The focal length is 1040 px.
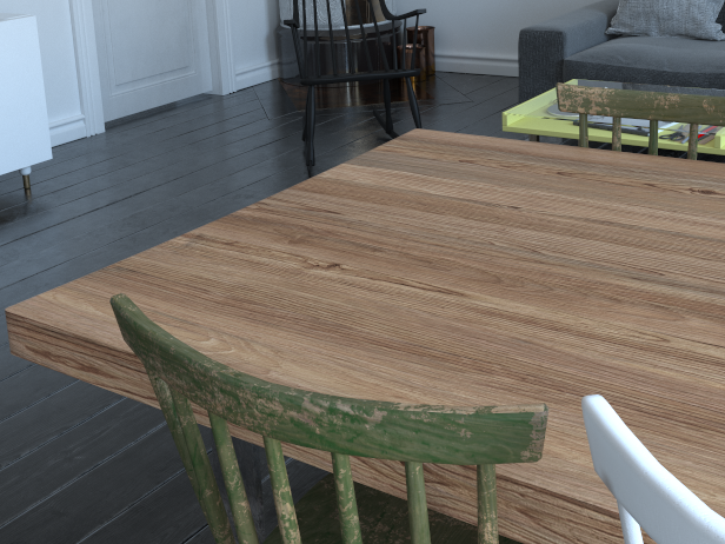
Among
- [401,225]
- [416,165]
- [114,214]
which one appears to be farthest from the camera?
[114,214]

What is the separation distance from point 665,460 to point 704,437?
6 centimetres

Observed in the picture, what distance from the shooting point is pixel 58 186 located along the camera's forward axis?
4.31 meters

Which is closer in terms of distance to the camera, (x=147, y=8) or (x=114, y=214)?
(x=114, y=214)

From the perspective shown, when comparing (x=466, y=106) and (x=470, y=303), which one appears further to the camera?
(x=466, y=106)

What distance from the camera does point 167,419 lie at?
1.08 meters

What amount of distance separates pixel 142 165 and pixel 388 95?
1.16m

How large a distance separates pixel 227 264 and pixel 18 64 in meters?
2.98

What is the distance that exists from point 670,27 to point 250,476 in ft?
12.5

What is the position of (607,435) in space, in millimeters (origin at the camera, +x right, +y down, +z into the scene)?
(171, 112, 771)

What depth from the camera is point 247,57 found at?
606cm

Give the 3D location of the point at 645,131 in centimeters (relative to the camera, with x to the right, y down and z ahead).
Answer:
(90, -45, 333)

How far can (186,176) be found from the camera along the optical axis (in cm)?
439

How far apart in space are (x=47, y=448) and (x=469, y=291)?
142 cm

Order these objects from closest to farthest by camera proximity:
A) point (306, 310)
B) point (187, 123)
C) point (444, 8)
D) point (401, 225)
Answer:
point (306, 310) → point (401, 225) → point (187, 123) → point (444, 8)

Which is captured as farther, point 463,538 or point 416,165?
point 416,165

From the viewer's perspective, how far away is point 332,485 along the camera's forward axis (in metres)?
1.43

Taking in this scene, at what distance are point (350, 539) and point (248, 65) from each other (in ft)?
17.7

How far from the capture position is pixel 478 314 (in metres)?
1.25

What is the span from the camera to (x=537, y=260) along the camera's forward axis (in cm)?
141

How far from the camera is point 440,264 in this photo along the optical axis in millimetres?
1409

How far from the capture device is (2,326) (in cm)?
301

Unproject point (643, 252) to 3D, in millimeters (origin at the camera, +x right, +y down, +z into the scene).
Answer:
(372, -29, 1423)
